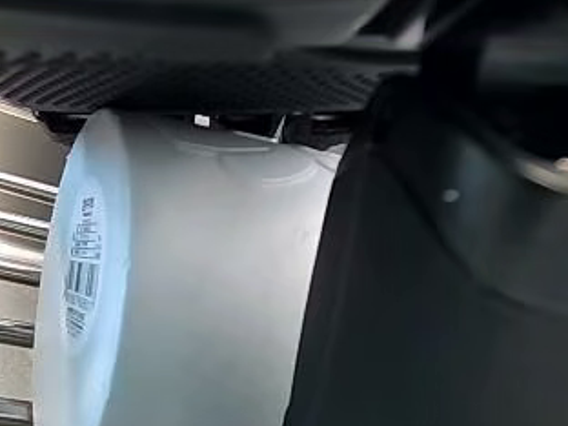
What depth would a depth sensor at the camera report for the unreadable barcode sticker at column 81, row 263, in mm? Digits only.
83
depth from camera for point column 95, row 332
Answer in mm. Digits only.
74
What distance separates point column 95, row 221 from the camera, in mm? Digits only.
80
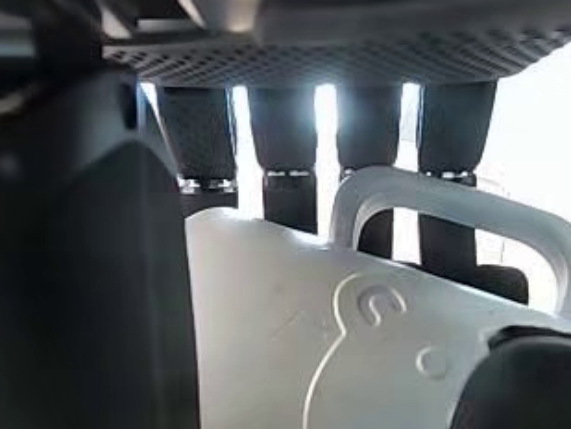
What depth would a depth sensor at the camera report for point column 455, row 52, in mm? Digits only.
67
depth from camera for point column 468, row 415
Answer in mm. Digits only.
60
What distance separates point column 163, row 337 from the camera, in mm? Digits only.
62
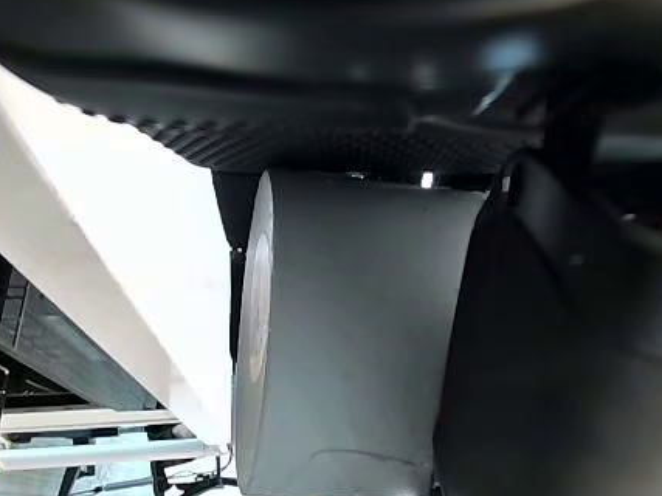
What depth would a depth sensor at the camera report for the cup at column 357, row 329, in mm? Digits only.
72
depth from camera for point column 327, row 143
Answer in mm. Digits only.
77
What distance separates point column 106, row 282 from the camera, in mm? Digits only.
222
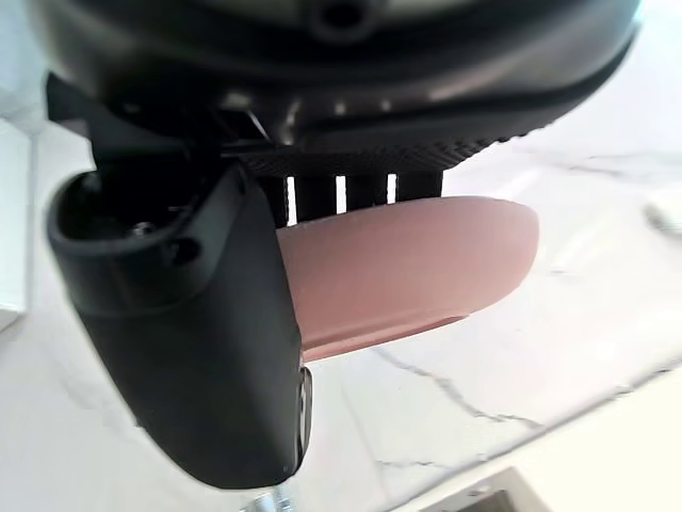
What depth would a depth sensor at the camera report for the plate at column 417, row 267, in mm? Digits only.
80
depth from camera for point column 123, row 491
Answer in mm. Digits only.
618
What distance separates point column 643, row 353 from the camera, in mm? Digits only.
446
